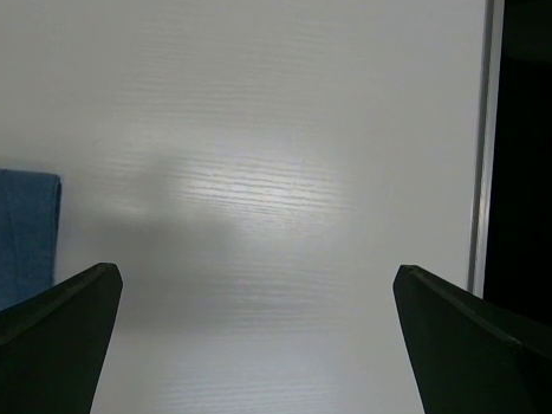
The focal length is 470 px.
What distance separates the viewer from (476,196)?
1.231 ft

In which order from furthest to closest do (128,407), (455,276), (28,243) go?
1. (455,276)
2. (128,407)
3. (28,243)

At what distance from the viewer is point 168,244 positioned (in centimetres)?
31.3

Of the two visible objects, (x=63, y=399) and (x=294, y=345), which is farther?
(x=294, y=345)

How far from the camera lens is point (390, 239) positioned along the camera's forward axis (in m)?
0.356

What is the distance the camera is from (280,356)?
337 millimetres

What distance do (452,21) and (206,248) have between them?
25.6 cm

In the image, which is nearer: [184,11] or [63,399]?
[63,399]

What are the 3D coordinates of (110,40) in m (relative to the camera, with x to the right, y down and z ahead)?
(-0.108, -0.108, 0.299)

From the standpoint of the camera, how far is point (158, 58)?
30.7 centimetres

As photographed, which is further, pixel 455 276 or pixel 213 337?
pixel 455 276

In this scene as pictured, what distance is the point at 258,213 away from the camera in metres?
0.329

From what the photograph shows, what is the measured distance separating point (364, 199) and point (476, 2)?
0.592 feet

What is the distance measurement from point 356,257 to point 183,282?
128 mm

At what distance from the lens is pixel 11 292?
288 mm

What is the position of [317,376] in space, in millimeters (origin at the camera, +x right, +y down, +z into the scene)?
(31, 126, 345)

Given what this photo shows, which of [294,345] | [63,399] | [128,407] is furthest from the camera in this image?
[294,345]

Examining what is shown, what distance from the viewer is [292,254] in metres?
0.336

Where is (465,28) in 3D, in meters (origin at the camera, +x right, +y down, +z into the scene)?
(0.147, -0.139, 0.365)

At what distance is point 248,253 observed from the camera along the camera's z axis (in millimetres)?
328

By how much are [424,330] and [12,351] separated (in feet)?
0.316

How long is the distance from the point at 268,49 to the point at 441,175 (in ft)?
0.536

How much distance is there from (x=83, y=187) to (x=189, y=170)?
70 mm
